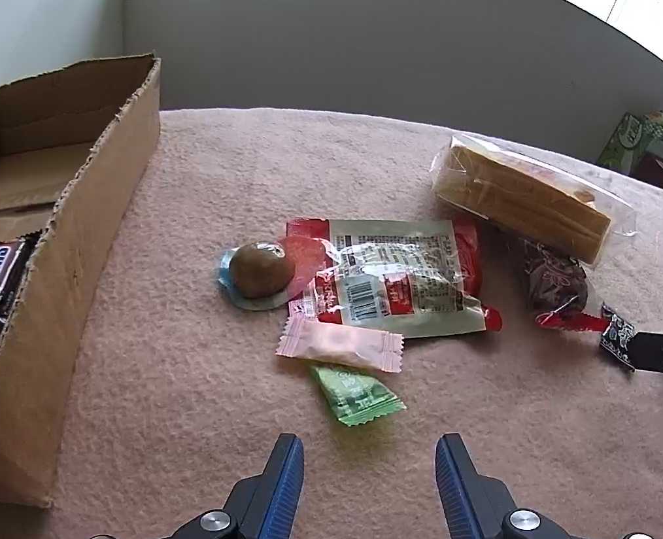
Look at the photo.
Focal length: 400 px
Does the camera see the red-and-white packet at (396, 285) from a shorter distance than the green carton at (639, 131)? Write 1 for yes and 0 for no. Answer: 1
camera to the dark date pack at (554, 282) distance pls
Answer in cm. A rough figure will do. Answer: roughly 19 centimetres
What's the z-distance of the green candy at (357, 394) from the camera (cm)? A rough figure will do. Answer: roughly 14 centimetres
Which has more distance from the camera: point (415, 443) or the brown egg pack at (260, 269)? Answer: the brown egg pack at (260, 269)
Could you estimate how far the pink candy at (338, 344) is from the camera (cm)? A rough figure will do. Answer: roughly 16 centimetres
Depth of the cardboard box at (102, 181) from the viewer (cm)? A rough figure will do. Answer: roughly 16 centimetres
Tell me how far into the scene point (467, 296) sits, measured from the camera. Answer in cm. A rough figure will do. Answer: roughly 18 centimetres
